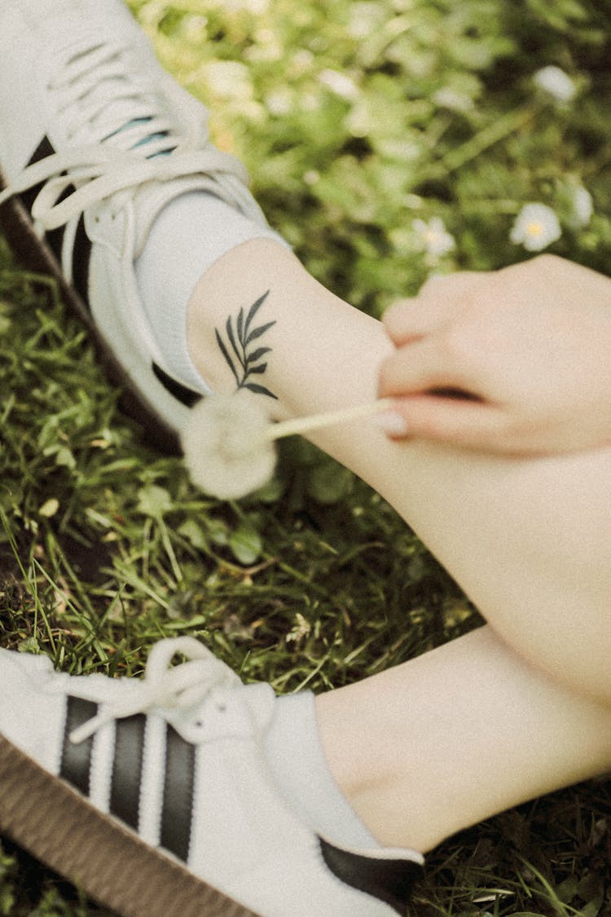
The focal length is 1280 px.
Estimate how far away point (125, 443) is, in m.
0.651
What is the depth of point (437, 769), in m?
0.505
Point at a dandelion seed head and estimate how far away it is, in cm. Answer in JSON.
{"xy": [228, 446], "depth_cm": 54.6}
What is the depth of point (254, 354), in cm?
54.8
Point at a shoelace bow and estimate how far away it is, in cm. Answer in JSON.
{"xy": [161, 684], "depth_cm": 51.3}
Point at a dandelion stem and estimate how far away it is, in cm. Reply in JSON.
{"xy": [325, 419], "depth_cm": 49.2}
